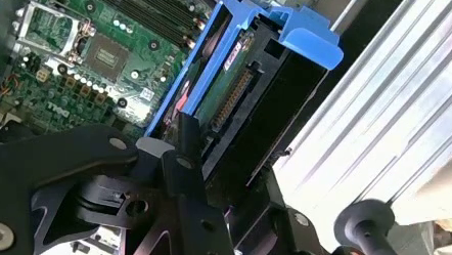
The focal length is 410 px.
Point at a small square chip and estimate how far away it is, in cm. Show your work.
Location: (107, 56)
Endpoints: (89, 49), (124, 66)
Apparent size = √((124 - 89)² + (66 - 49)²) = 39 px
Physical size ≈ 4.1 cm
Distance = focal length × physical size / apparent size = 410 × 4.1 / 39 = 43.1 cm
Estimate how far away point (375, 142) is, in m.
0.500
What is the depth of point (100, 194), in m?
0.112
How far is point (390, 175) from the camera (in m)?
0.521
